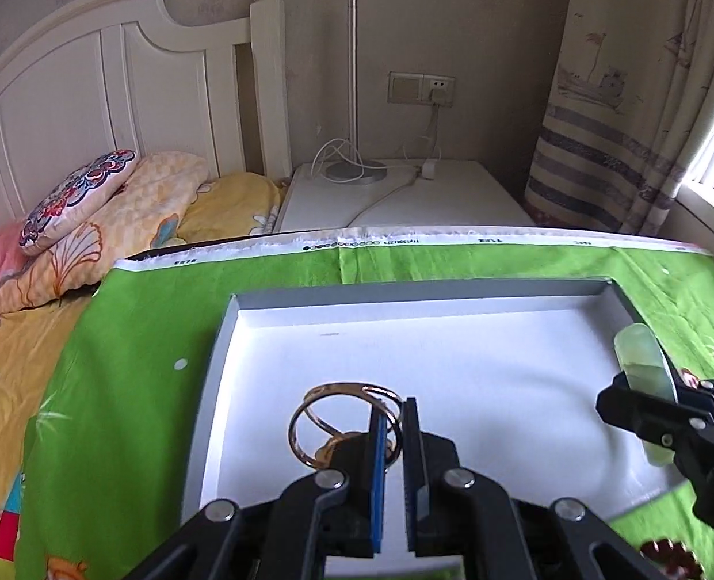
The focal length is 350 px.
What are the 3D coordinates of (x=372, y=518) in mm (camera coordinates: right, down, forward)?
(2, 50, 67)

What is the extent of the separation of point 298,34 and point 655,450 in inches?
38.71

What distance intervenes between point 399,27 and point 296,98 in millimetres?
321

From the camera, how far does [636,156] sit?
51.5 cm

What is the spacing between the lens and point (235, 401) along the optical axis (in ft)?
0.630

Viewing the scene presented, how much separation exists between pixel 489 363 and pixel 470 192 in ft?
2.084

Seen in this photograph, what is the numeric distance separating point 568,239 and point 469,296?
7.55 inches

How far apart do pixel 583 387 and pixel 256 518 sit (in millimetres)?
212

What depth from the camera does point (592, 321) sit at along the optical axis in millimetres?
236

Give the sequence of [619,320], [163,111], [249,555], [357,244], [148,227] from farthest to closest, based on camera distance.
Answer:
[163,111], [148,227], [357,244], [619,320], [249,555]

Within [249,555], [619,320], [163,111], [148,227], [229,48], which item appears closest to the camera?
[249,555]

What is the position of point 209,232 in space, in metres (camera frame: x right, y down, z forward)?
(-0.308, -0.124, 0.689)

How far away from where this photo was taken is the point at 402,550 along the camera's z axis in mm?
128

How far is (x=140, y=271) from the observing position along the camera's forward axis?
12.36 inches

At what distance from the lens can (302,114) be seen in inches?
33.43

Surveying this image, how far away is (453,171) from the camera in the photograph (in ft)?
2.830

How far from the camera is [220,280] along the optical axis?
29.5 centimetres

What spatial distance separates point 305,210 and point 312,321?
0.503 metres

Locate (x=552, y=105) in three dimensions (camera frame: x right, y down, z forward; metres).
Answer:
(0.416, -0.425, 0.624)

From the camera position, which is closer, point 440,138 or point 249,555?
point 249,555

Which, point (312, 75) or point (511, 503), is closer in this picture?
point (511, 503)

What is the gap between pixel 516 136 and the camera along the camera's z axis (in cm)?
89.4

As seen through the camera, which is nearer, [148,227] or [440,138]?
[148,227]
